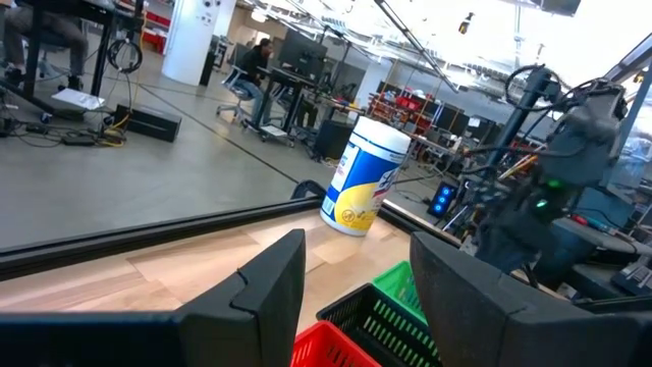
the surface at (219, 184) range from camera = 2.5 meters.
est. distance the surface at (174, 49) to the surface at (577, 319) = 5.0 meters.
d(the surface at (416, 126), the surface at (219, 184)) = 3.1 meters.
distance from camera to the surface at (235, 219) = 0.6 meters.
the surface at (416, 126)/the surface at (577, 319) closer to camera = The surface at (577, 319).
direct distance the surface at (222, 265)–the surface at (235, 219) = 0.1 meters.
